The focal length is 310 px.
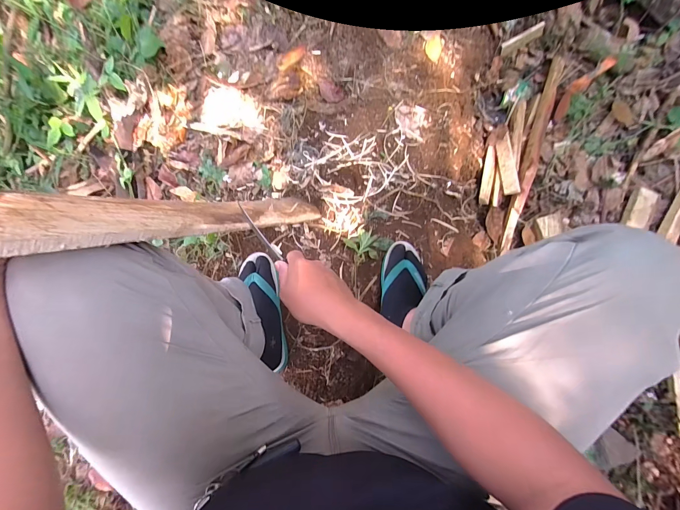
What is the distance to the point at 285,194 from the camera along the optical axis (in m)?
0.763

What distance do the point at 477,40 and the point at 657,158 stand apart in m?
0.730

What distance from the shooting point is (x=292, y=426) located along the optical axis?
397 mm

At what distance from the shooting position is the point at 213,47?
86.5 cm

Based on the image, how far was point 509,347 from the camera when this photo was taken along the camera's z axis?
33.9cm

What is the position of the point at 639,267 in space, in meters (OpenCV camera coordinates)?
(0.273, 0.012, 0.288)

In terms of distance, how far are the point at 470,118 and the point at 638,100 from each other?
643mm

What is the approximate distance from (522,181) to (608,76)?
0.490 meters

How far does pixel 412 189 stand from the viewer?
77.6cm

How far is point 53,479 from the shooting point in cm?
26.0

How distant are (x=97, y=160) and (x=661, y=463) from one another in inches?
72.56

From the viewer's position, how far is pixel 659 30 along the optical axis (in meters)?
1.034

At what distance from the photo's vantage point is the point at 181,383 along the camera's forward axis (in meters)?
0.320

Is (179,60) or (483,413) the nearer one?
(483,413)

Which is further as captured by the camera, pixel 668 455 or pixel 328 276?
pixel 668 455

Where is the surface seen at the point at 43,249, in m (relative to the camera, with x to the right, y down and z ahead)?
(-0.223, -0.004, 0.237)

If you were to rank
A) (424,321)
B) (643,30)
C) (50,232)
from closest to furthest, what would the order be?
(50,232), (424,321), (643,30)

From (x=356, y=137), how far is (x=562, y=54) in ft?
2.425

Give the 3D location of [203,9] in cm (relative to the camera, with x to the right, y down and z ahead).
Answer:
(-37.8, -68.2, 87.5)

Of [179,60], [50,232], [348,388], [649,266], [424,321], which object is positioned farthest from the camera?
[179,60]

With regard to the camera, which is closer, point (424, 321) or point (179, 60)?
point (424, 321)

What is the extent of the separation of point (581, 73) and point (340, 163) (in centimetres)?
83.8

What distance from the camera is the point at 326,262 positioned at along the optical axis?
2.430 feet
